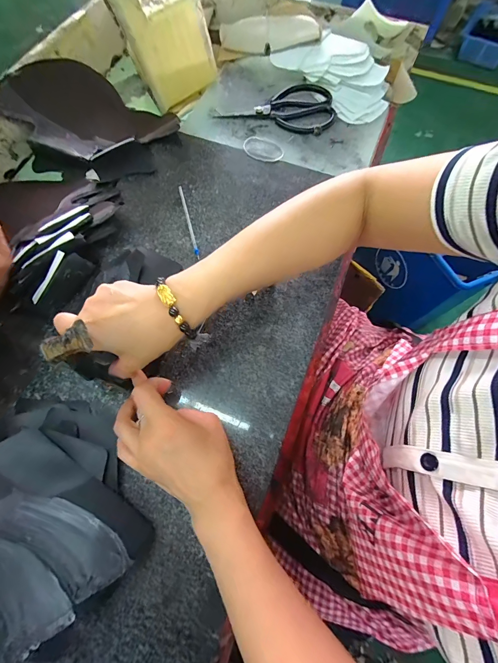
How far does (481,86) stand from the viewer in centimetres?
147.5

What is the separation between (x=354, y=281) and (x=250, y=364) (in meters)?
0.47

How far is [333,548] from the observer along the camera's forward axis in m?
0.35

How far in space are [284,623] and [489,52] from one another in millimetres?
2182

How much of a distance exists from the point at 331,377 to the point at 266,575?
0.874 feet

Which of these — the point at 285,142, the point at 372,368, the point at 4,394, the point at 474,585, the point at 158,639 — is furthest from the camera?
the point at 285,142

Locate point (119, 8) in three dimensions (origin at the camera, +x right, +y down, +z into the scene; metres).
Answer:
(-0.170, -0.424, 0.409)

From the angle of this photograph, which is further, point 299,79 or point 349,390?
point 299,79

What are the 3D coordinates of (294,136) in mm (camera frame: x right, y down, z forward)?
(71, -304, 485)

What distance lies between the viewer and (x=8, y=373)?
0.35 metres

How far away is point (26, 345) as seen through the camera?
358mm

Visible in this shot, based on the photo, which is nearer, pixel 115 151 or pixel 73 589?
pixel 73 589

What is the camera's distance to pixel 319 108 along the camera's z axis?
19.57 inches

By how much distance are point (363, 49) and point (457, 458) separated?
61.5 centimetres

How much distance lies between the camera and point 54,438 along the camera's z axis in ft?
0.96

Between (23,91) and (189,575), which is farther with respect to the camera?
(23,91)

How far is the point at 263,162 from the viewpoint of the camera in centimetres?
46.6

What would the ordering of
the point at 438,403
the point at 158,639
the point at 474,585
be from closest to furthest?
the point at 474,585 < the point at 438,403 < the point at 158,639

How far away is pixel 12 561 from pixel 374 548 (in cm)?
28.4

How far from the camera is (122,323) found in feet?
0.87

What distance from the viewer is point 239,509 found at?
251 mm

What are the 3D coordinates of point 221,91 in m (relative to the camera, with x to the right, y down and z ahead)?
(-0.048, -0.411, 0.534)

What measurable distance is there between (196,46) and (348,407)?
0.57m
